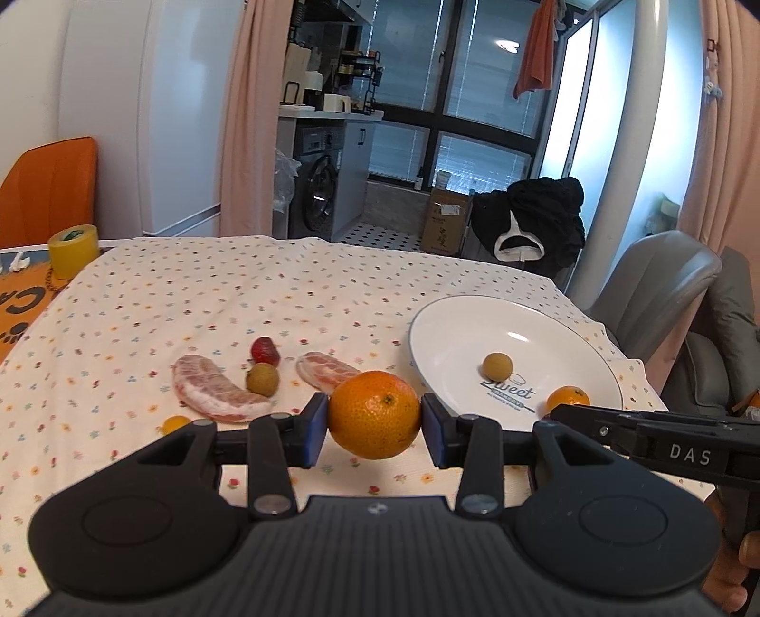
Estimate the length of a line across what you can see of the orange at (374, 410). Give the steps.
True size ≈ 3.7 cm
Opposite edges: (374, 371), (374, 459)
Size in the image = 459 - 371 = 88 px
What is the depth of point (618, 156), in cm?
96.1
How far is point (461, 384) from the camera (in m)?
0.296
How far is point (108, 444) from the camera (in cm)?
18.0
